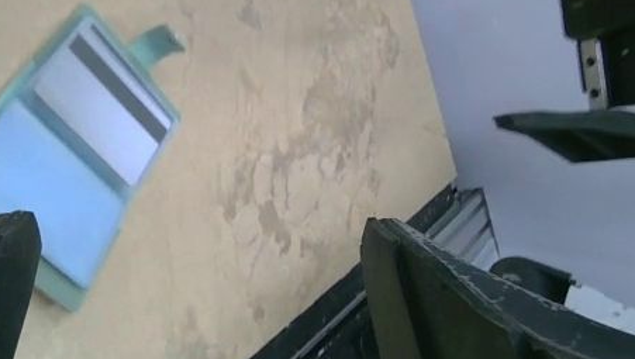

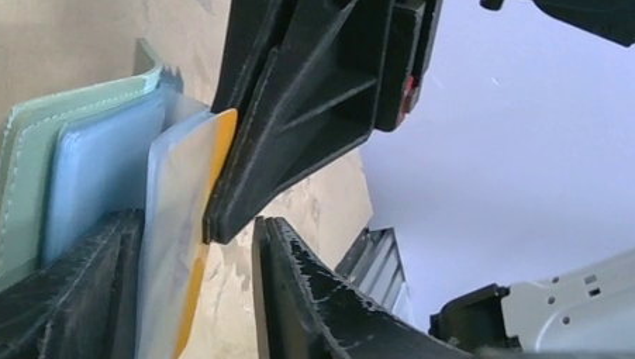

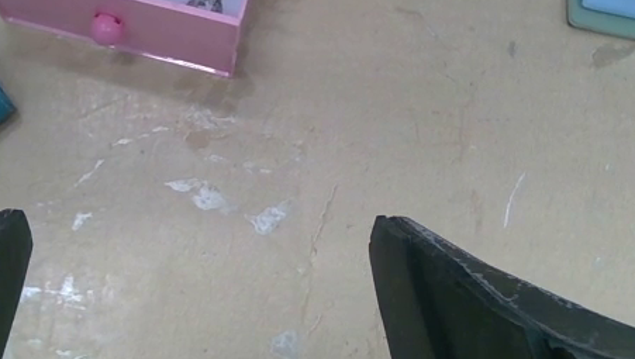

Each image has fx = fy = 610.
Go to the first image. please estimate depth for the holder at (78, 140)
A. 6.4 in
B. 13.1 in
B
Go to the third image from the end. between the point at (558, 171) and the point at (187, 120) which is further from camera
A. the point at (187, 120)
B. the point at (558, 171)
B
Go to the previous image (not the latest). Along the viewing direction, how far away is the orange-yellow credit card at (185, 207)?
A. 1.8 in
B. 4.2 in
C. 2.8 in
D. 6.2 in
D
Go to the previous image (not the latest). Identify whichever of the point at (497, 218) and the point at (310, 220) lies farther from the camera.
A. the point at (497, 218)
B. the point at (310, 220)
A
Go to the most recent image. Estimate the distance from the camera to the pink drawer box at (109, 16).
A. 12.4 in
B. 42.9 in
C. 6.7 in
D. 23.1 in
A
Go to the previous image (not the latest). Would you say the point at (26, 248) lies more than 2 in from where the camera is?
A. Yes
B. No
A
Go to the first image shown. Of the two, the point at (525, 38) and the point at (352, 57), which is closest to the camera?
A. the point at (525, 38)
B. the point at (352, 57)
B
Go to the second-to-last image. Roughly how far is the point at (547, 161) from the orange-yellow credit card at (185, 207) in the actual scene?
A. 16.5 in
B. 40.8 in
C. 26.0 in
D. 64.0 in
C
